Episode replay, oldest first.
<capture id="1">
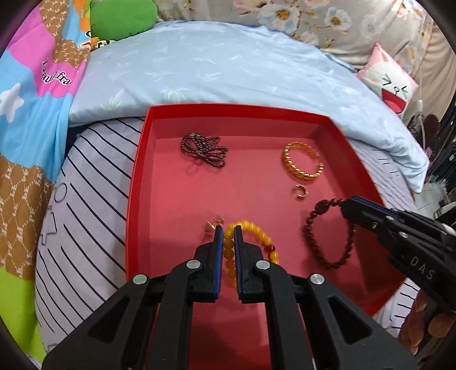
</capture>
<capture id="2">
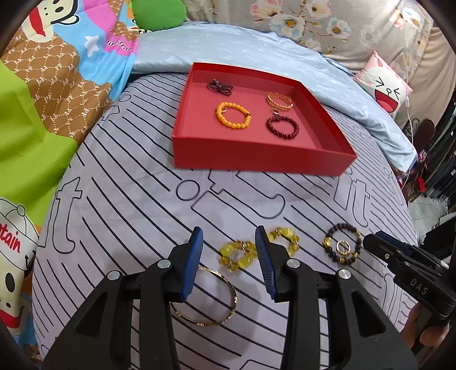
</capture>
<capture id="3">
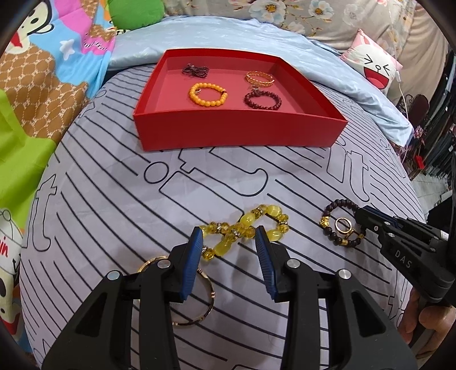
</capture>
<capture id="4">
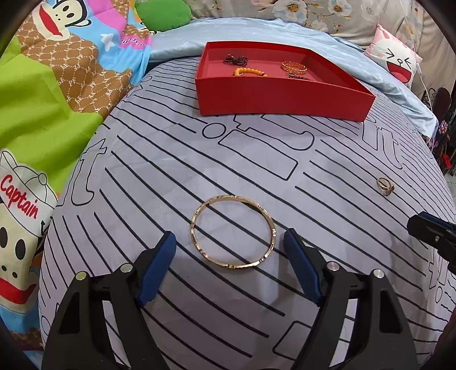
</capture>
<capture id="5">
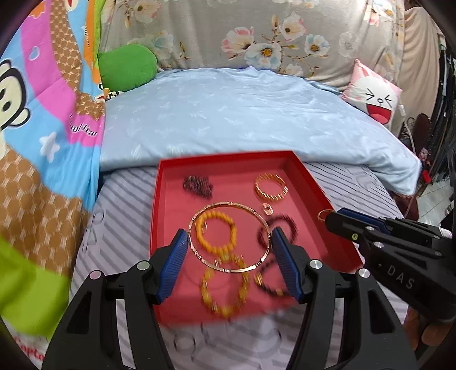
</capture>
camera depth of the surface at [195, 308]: 16 centimetres
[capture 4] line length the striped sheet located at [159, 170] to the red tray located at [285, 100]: 16 centimetres
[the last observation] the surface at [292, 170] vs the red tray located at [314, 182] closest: the red tray located at [314, 182]
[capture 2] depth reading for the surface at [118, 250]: 13 centimetres
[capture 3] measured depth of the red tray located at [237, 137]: 18 centimetres
